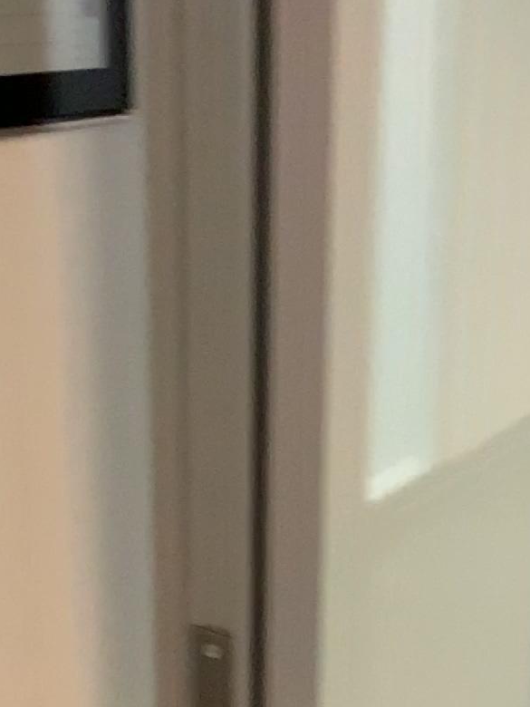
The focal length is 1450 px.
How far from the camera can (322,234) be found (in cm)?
86

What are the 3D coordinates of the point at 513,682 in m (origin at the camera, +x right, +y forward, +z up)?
(0.26, 1.50, -0.34)

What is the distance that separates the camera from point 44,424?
0.91 meters

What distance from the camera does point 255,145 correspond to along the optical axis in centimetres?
78

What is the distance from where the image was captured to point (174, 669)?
0.95 meters

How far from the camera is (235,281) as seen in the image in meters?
0.81

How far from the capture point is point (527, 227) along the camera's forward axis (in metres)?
1.34

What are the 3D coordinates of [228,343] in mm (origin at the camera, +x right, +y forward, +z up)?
(-21, 817, 6)

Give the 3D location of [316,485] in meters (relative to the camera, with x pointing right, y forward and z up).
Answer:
(0.04, 1.11, -0.10)

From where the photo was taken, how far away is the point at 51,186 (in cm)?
86

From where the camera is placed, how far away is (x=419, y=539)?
1.29 meters

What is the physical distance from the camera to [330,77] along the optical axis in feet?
2.76
